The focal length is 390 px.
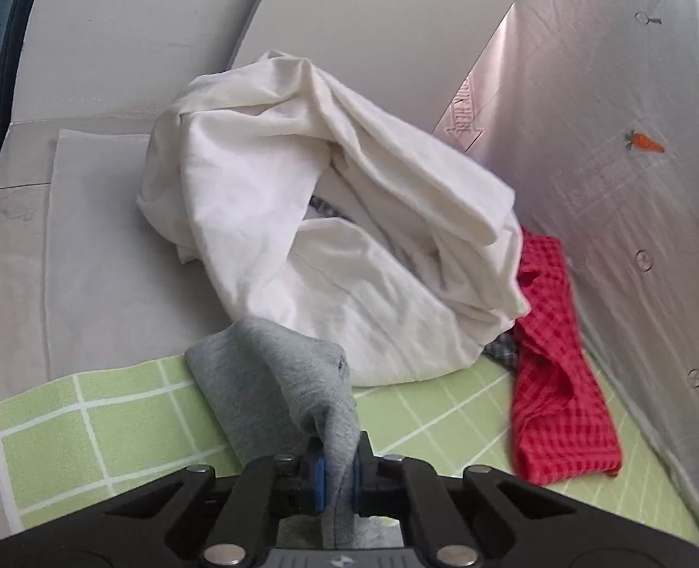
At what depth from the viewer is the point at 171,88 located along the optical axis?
0.390 metres

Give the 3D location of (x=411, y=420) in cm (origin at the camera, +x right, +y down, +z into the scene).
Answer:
(4.1, 8.8, 24.3)

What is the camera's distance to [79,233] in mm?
224

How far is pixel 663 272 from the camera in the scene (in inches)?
16.99

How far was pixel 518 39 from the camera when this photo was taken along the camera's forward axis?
540mm

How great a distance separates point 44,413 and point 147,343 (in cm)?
7.1

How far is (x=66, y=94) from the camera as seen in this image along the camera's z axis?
317 millimetres

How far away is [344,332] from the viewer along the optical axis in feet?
0.768

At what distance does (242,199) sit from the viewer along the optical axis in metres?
0.238

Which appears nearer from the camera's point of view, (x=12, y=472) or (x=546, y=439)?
(x=12, y=472)

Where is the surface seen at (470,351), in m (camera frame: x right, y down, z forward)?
(0.098, 0.052, 0.304)

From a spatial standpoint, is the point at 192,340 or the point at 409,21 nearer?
the point at 192,340

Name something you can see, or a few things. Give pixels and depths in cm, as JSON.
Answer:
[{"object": "mat", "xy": [78, 428], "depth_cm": 13.5}, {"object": "red checked garment", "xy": [553, 375], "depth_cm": 31.1}]

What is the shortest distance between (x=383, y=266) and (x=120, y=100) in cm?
36.8

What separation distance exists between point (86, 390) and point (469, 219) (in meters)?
0.255

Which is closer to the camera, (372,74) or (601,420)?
(601,420)

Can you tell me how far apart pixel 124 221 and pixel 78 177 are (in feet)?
0.245

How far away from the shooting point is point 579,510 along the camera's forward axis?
62 millimetres
